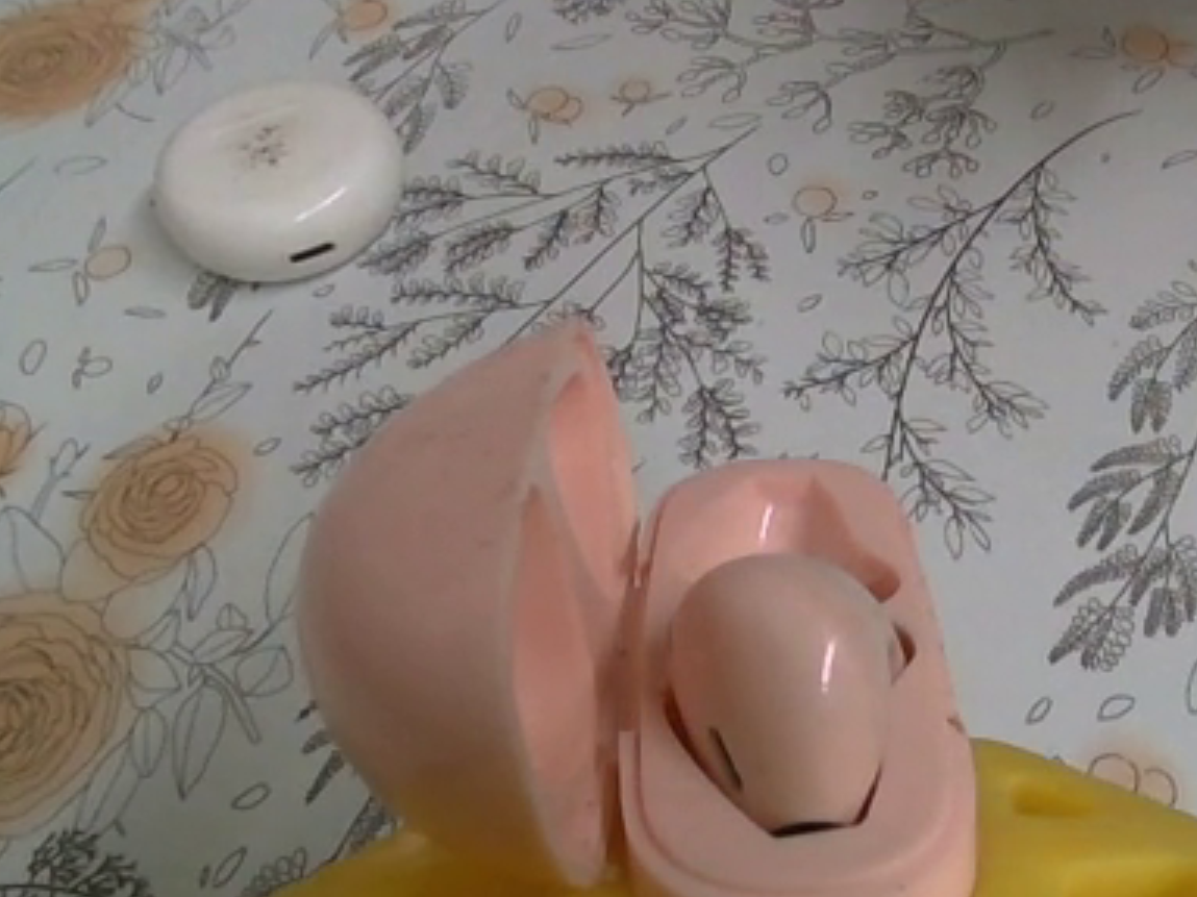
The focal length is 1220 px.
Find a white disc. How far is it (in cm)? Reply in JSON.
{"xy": [276, 182], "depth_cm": 23.8}
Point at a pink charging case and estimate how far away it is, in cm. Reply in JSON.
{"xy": [801, 861], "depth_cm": 6.3}
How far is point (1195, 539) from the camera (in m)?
0.208
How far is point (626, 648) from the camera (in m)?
0.079
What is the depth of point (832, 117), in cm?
27.5
